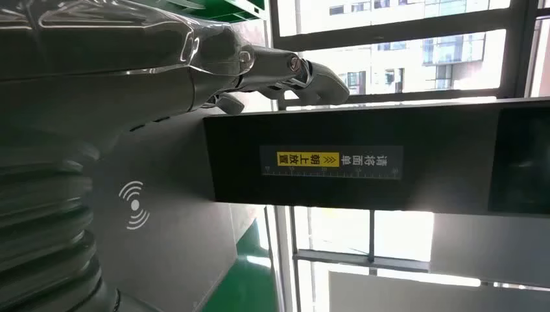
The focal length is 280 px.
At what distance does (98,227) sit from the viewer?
0.983 ft
